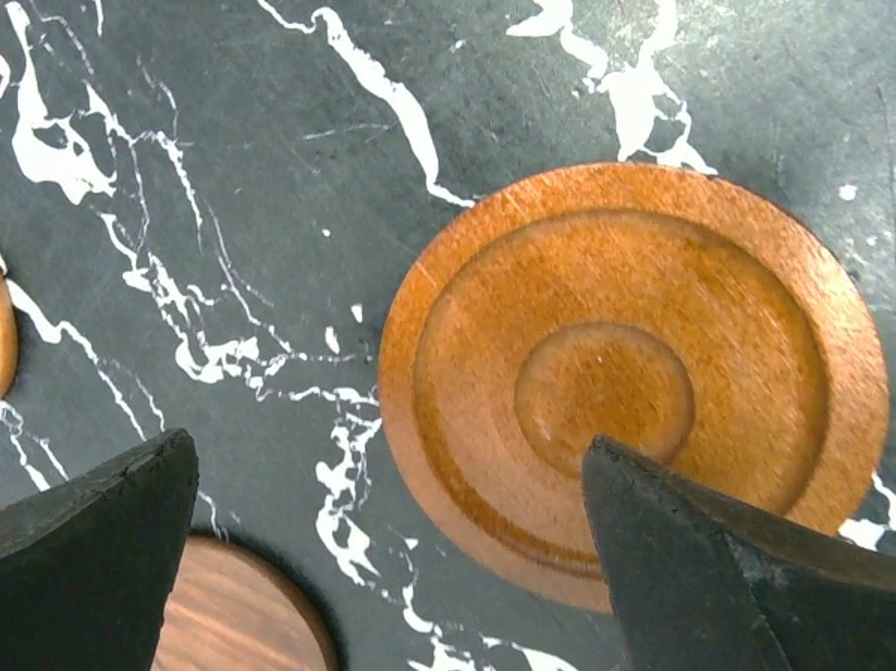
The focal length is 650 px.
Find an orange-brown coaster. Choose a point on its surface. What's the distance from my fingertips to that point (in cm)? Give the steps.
Where the fingertips would meet: pixel (387, 442), depth ≈ 14.9 cm
Orange-brown coaster: pixel (627, 307), depth ≈ 14.1 cm
Ahead = object depth - fingertip depth = 14.1 - 14.9 = -0.8 cm
Right of the fingertips ≈ 5.2 cm
Down from the fingertips ≈ -3.0 cm
Distance = √(ahead² + right² + down²) = √((-0.8)² + 5.2² + (-3.0)²) = 6.1 cm
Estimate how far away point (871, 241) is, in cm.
12.6
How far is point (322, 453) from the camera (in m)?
0.194
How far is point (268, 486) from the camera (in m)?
0.206
